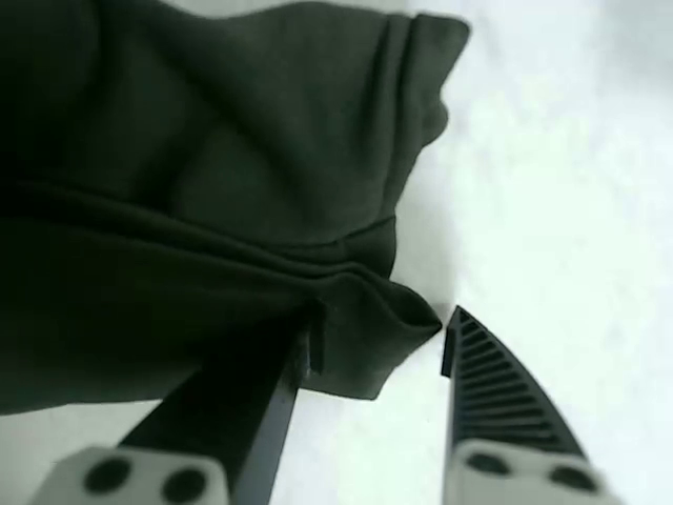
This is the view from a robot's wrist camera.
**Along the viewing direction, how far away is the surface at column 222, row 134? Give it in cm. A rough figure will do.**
11 cm

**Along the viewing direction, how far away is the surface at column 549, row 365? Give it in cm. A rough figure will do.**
13 cm

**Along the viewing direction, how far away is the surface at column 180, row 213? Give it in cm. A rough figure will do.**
11 cm

